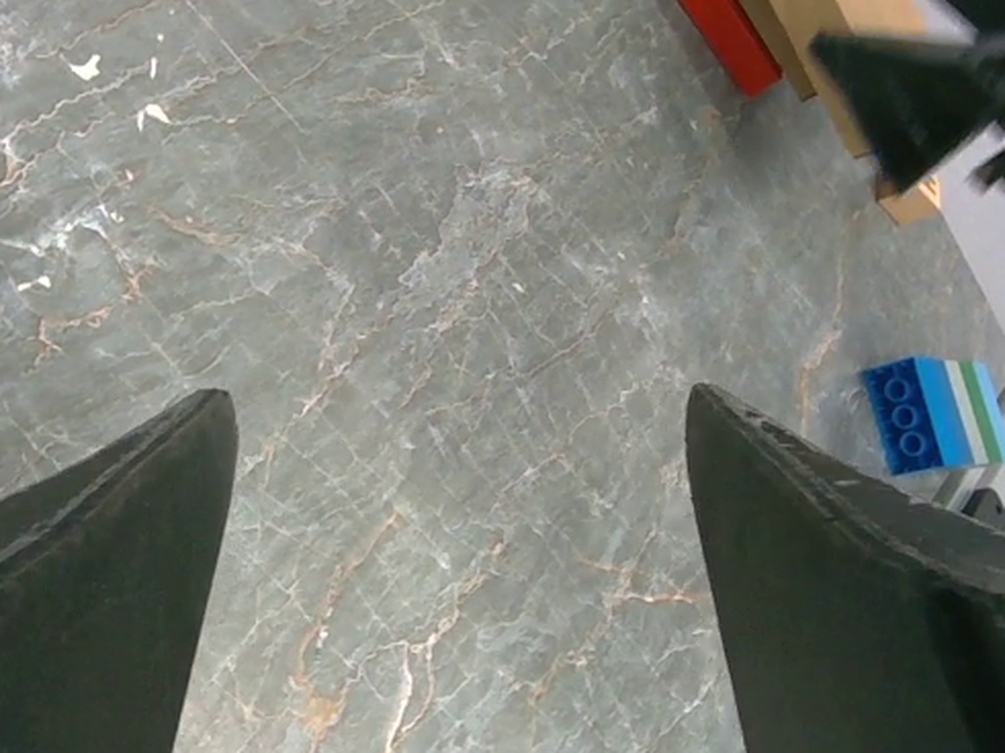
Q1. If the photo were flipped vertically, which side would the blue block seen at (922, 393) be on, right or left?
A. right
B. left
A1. A

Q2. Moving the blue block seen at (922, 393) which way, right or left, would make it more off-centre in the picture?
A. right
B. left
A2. A

